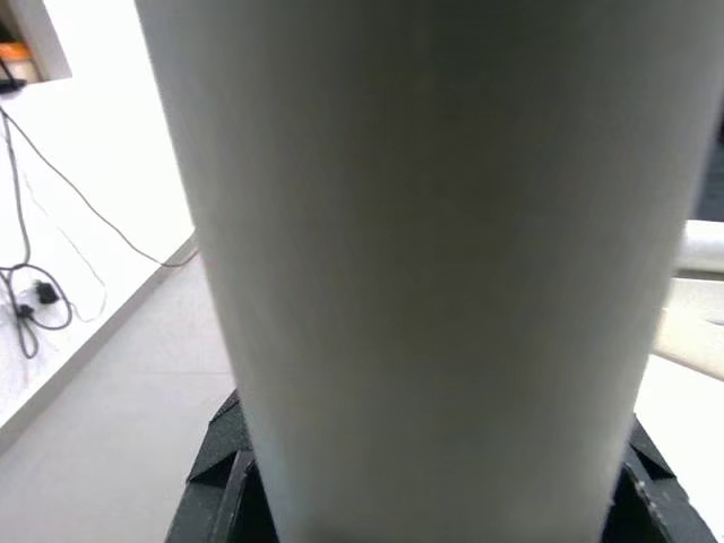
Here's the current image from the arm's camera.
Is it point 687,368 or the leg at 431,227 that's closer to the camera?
the leg at 431,227
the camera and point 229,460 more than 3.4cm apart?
yes
